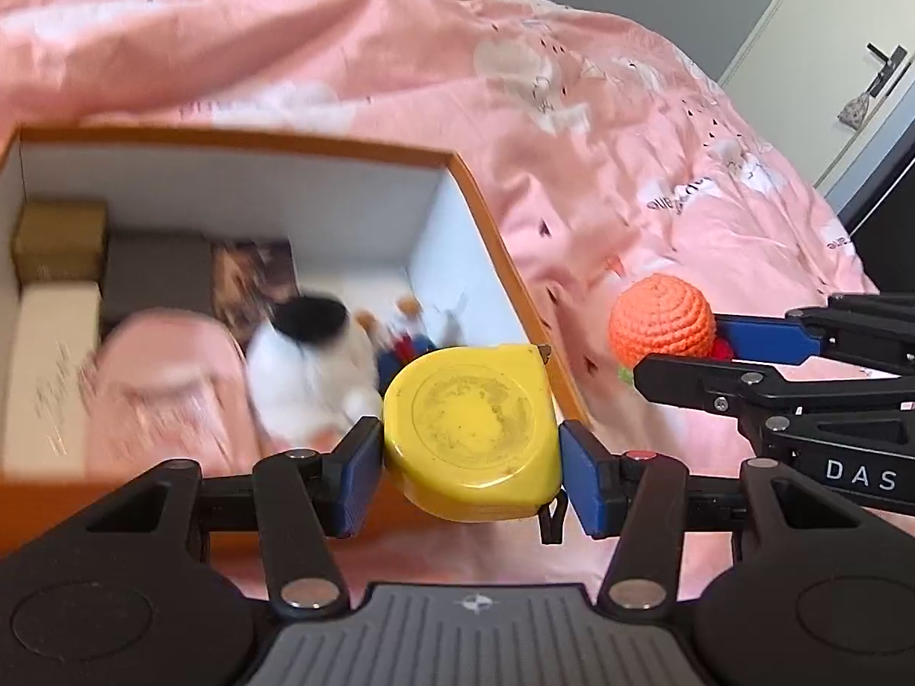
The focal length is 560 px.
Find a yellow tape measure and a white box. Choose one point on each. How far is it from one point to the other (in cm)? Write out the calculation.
Yellow tape measure: at (471, 433), depth ≈ 14.0 cm
White box: at (45, 366), depth ≈ 23.7 cm
Gap across the image ≈ 23.5 cm
Depth gap = 23.7 - 14.0 = 9.7 cm
Total distance = √(gap across the image² + depth gap²) = √(23.5² + 9.7²) = 25.4 cm
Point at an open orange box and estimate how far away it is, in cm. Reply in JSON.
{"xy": [451, 250], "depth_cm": 37.7}
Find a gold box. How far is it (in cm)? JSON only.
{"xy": [59, 240], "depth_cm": 25.7}
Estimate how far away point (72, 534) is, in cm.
6.0
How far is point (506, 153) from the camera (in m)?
0.509
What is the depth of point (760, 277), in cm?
46.3
